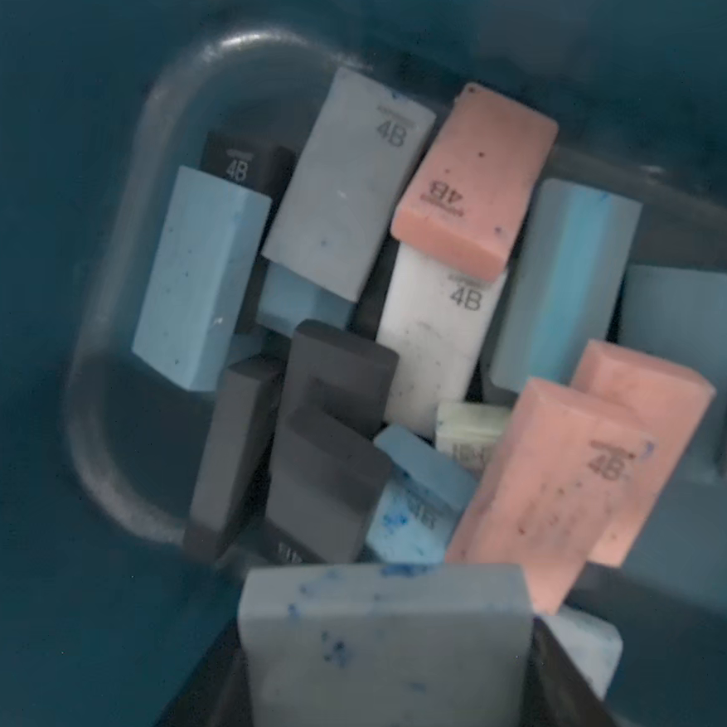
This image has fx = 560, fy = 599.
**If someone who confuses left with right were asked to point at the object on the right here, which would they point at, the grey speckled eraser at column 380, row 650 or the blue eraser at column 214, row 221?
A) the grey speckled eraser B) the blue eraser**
B

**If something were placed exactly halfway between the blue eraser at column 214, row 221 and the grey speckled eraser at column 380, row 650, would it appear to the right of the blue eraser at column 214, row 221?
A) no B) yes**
B

